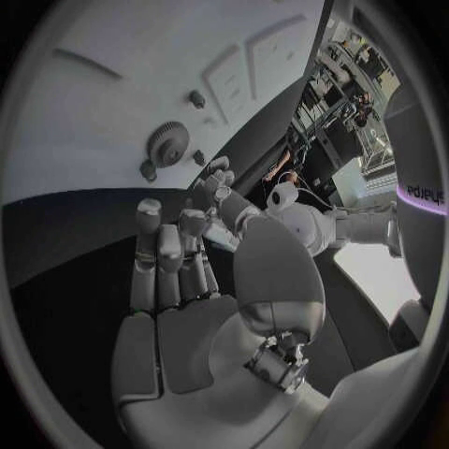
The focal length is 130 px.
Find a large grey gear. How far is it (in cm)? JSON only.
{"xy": [168, 142], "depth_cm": 13.6}
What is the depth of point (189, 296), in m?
0.089
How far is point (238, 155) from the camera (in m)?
0.410
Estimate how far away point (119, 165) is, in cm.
11.7
